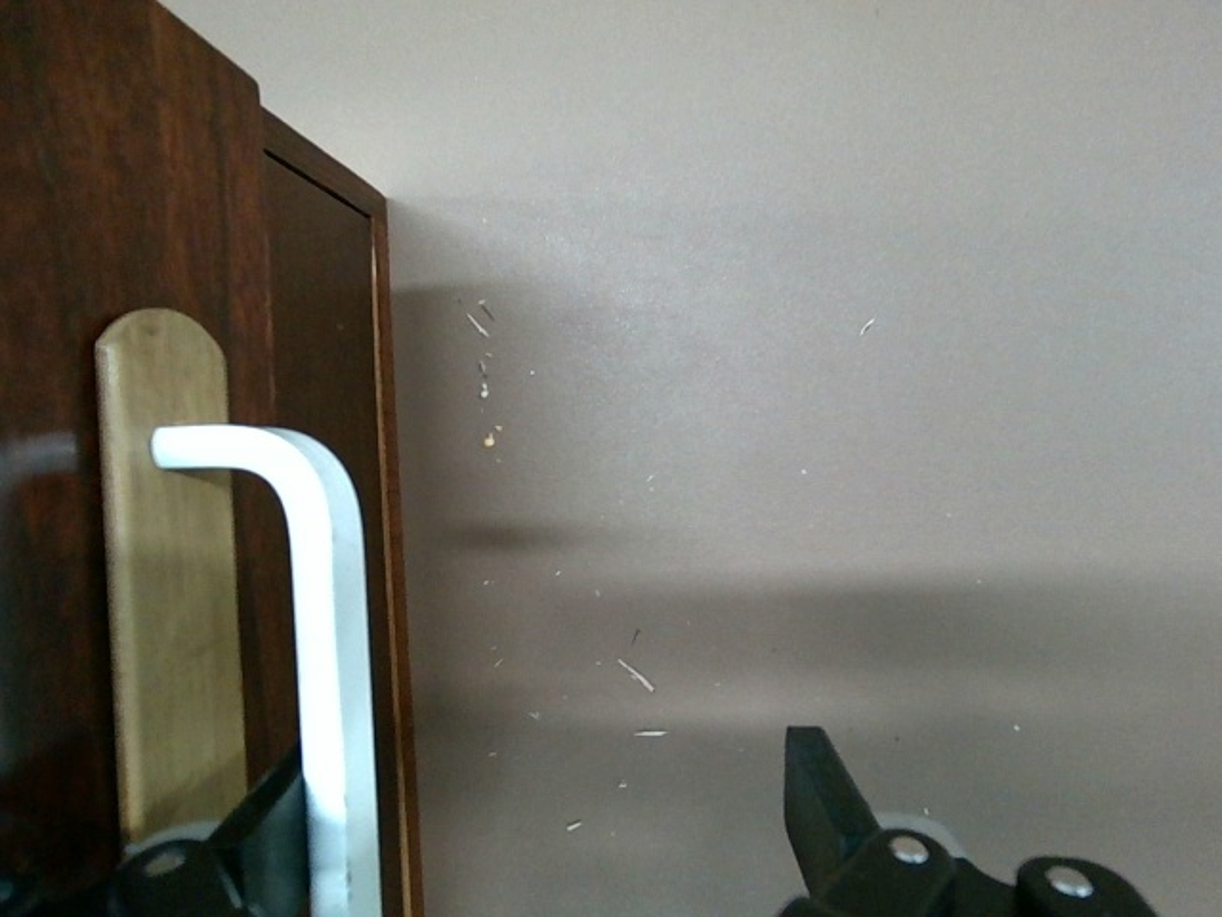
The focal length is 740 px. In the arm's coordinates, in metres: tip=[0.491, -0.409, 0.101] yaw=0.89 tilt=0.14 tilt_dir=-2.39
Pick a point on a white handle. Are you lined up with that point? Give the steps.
White handle: pixel (316, 631)
Going straight down, the gripper lands at: (631, 613)
Error right in the picture ≈ -0.031 m
Error up in the picture ≈ 0.039 m (measured in the arm's xy plane; from this camera angle, the point appears below the landing spot)
Picture right, in the arm's axes = (cos(yaw), sin(yaw)) = (cos(0.89), sin(0.89)) = (0.629, 0.777)
Picture up, in the arm's axes = (-sin(yaw), cos(yaw)) = (-0.777, 0.629)
Move = error right × picture right + error up × picture up = -0.031 × (0.629, 0.777) + 0.039 × (-0.777, 0.629) = (-0.050, 0.000) m
Goal = tip + move = (0.491, -0.409) + (-0.050, 0.000) = (0.441, -0.409) m
Length of the move = √((-0.050)² + 0.000²) = 0.050 m
Lined up (within 0.02 m)? 0.050 ≥ 0.02, so no
